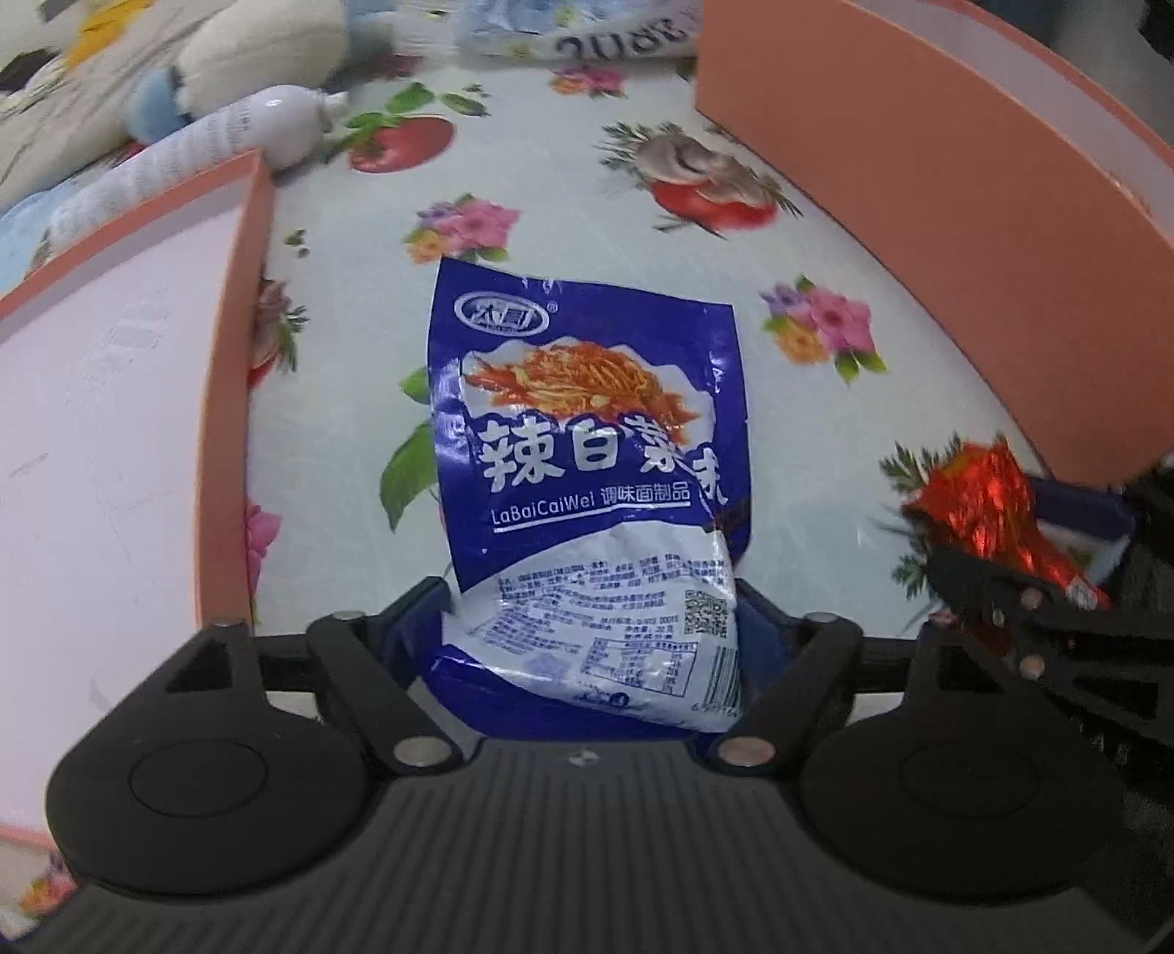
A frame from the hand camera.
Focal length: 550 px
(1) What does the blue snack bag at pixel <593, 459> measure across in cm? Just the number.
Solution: 9.6
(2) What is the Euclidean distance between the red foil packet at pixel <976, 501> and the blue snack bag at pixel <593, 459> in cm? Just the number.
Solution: 13.5
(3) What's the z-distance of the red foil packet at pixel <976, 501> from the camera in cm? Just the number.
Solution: 15.7
